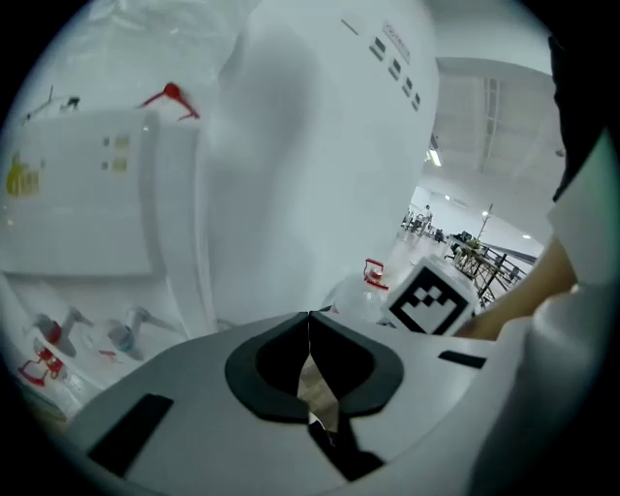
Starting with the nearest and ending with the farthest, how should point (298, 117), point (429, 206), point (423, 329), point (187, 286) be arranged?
point (423, 329)
point (298, 117)
point (187, 286)
point (429, 206)

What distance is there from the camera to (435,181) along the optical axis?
3.970m

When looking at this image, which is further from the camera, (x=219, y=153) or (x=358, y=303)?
(x=358, y=303)

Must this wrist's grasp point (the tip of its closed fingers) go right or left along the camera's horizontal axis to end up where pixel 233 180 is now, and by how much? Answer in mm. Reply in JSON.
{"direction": "left", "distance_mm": 185}

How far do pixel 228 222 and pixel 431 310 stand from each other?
0.412 m

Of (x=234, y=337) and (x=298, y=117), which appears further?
(x=298, y=117)

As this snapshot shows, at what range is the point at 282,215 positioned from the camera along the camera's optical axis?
0.422m

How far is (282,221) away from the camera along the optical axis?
0.432 meters

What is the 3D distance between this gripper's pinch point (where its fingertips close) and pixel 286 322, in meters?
0.030

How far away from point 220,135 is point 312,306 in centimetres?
83.4

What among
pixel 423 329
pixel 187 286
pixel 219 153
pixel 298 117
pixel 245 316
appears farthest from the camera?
pixel 245 316

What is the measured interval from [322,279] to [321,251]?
0.602 feet

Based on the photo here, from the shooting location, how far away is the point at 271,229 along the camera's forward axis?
424mm

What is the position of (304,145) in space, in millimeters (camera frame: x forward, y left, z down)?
(352, 13, -271)

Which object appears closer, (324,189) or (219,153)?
(219,153)

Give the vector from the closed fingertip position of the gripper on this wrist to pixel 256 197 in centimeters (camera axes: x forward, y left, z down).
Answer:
(24.3, 14.5, -17.8)

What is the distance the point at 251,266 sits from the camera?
0.447 m

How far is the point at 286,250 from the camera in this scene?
0.495 meters

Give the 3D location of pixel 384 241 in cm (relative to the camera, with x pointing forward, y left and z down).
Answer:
(93.5, -51.0, -2.5)

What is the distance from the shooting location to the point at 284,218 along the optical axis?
43.0 centimetres

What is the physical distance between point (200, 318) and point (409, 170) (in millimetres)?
1239

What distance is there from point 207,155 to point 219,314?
0.508 metres

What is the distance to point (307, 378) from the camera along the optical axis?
54.9cm

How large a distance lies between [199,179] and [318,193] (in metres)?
0.333

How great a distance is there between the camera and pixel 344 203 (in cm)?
54.3

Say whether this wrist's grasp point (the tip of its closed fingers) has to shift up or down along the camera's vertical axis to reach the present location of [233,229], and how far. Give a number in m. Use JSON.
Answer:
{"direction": "up", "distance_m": 0.096}

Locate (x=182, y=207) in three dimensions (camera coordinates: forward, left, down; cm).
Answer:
(26.1, 28.3, -8.4)
